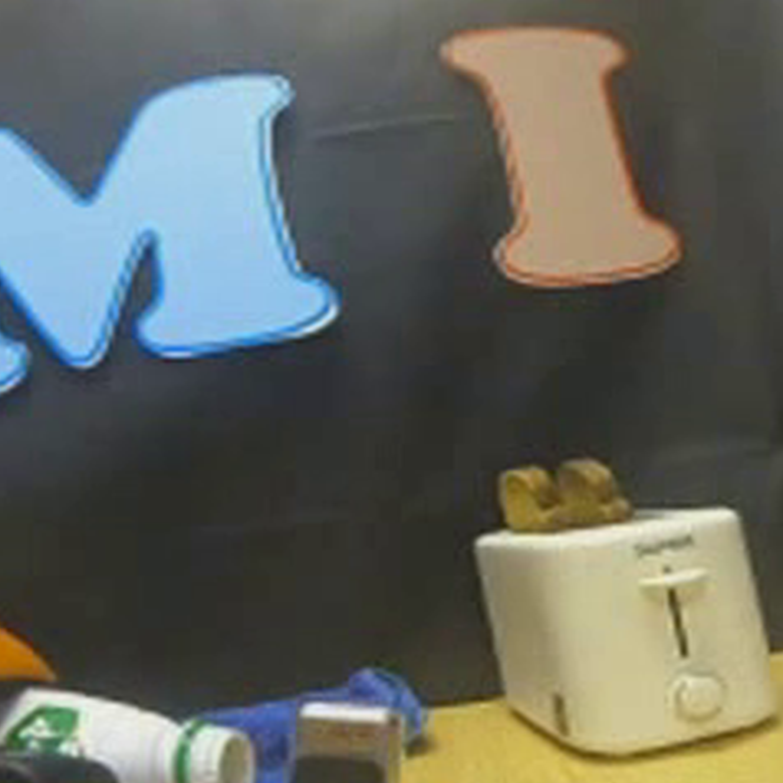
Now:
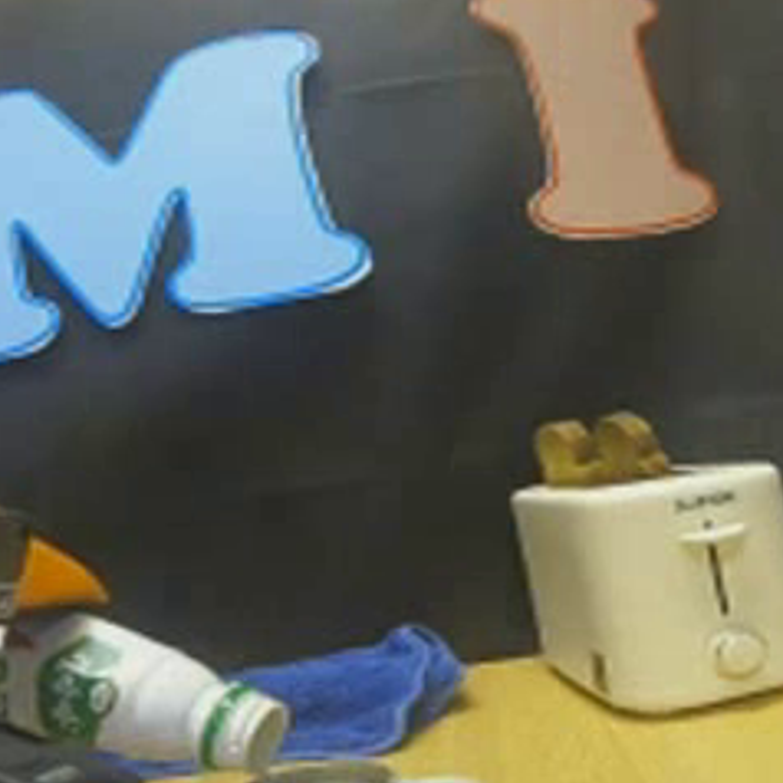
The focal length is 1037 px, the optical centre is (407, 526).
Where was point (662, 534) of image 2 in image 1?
[623, 579]
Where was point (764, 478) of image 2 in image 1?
[724, 523]
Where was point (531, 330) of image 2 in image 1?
[495, 376]
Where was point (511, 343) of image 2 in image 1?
[475, 389]
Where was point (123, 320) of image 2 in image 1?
[91, 362]
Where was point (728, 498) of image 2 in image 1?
[688, 543]
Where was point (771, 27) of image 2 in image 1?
[737, 77]
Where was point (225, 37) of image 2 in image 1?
[199, 79]
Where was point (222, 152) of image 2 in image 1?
[193, 195]
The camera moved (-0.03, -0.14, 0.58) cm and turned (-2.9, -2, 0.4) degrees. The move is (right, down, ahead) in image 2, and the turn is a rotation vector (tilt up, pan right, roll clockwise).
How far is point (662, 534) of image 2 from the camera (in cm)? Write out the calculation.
In image 1: (623, 579)
Lens distortion: too large to triangulate
Depth ≈ 54.8 cm
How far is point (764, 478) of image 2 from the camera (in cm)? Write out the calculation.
In image 1: (724, 523)
Lens distortion: too large to triangulate
Depth ≈ 54.7 cm
